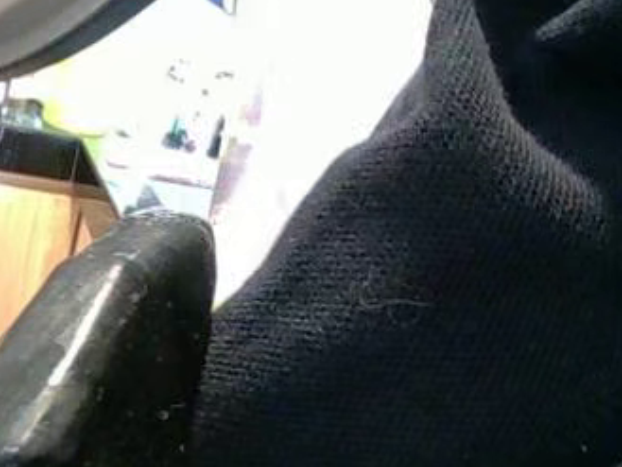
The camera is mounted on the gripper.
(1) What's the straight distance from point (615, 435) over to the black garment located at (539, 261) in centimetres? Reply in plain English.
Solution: Straight-line distance, point (615, 435) to the black garment located at (539, 261): 2.3 centimetres.
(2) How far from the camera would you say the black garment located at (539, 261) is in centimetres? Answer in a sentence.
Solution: The camera's distance to the black garment located at (539, 261) comes out to 9.0 centimetres.
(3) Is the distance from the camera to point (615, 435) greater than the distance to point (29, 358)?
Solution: yep
